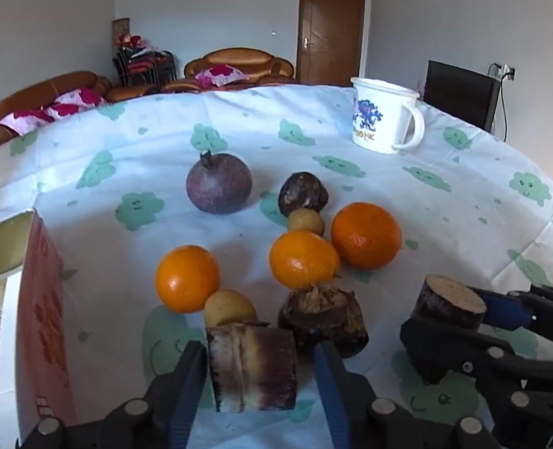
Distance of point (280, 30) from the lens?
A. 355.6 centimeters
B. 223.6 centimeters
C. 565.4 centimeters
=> A. 355.6 centimeters
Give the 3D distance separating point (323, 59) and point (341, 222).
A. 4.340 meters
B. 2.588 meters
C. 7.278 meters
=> A. 4.340 meters
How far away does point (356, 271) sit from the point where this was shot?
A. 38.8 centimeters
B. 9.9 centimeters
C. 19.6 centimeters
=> C. 19.6 centimeters
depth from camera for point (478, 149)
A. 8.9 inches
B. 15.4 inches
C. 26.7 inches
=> B. 15.4 inches
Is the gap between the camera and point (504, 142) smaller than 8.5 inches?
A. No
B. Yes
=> A. No
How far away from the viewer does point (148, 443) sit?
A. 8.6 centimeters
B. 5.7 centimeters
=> B. 5.7 centimeters
